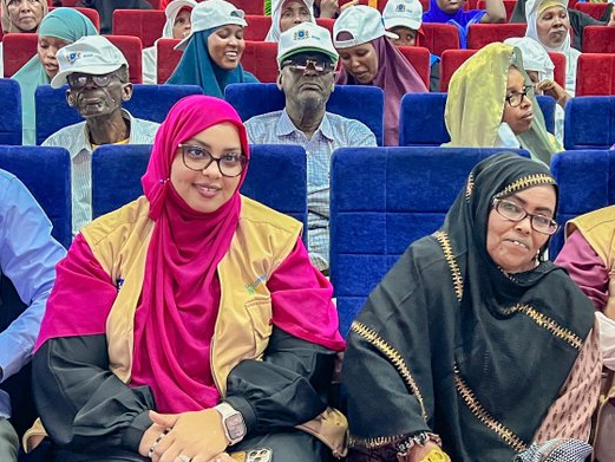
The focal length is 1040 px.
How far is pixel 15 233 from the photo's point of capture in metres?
2.02

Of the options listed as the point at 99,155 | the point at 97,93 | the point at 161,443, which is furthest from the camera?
the point at 97,93

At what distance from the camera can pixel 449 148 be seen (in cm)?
246

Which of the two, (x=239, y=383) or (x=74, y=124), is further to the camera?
(x=74, y=124)

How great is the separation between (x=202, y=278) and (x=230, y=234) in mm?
99

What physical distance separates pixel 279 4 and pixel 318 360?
2.99 meters

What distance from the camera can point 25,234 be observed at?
2.02 metres

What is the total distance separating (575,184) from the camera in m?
2.25

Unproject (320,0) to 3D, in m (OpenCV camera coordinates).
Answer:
(0.07, -1.22, 5.51)

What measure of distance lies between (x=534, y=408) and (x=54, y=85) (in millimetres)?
2037

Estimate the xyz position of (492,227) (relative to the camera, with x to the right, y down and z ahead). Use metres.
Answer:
(0.33, -0.01, 1.81)

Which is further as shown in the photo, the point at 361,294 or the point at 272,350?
the point at 361,294

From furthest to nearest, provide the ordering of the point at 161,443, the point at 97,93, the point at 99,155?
the point at 97,93
the point at 99,155
the point at 161,443

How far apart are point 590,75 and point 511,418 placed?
2.55 meters

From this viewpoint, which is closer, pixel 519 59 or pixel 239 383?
pixel 239 383

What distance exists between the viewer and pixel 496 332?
5.98ft

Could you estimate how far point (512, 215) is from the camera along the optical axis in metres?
1.79

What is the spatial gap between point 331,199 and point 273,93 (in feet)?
3.28

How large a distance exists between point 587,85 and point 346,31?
104 centimetres

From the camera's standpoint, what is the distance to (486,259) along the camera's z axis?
183cm

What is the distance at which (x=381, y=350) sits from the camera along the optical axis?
1763mm

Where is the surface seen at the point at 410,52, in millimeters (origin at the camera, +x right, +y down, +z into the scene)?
(416, -721, 4180)

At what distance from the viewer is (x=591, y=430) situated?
1.93 meters
